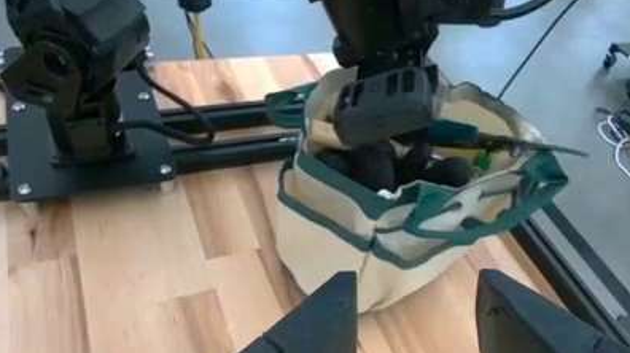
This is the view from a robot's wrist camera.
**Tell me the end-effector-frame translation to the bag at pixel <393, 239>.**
0.1 inches to the right, 3.1 inches down, 7.8 inches forward

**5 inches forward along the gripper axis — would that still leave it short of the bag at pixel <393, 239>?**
Yes

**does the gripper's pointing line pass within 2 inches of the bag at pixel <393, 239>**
No

